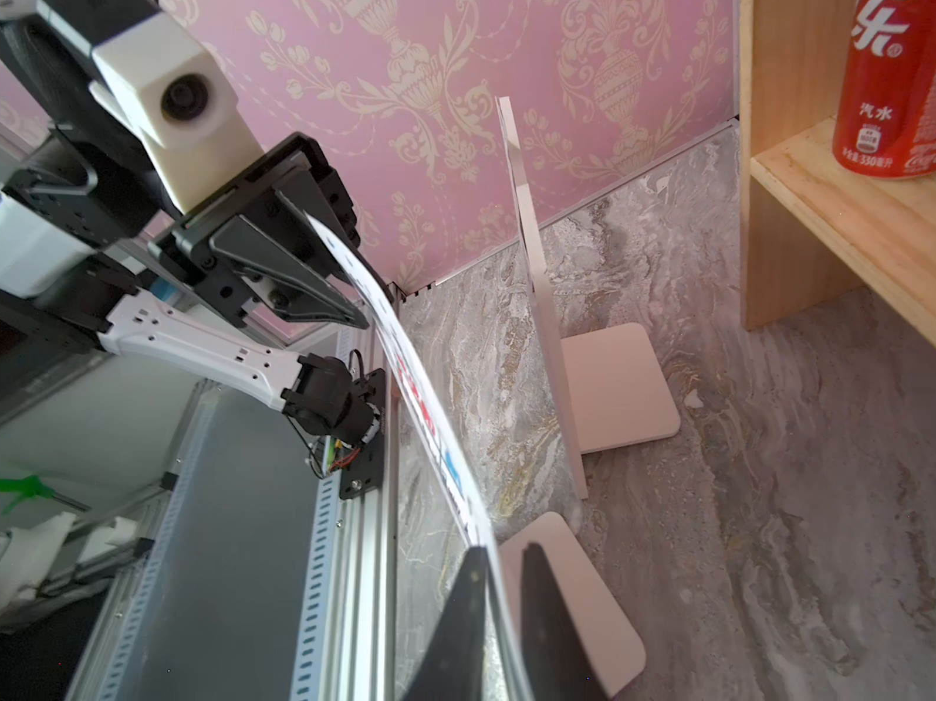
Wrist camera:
To aim straight at the red can near [931, 57], how far up or down in the gripper frame should the gripper travel? Answer: 116 mm up.
How far to the side of the end effector does the red can near [931, 57] lie? Answer: 196 mm right.
Estimate how much forward motion is left before the fingertips draw level with the red can near [931, 57]. Answer: 155 mm.
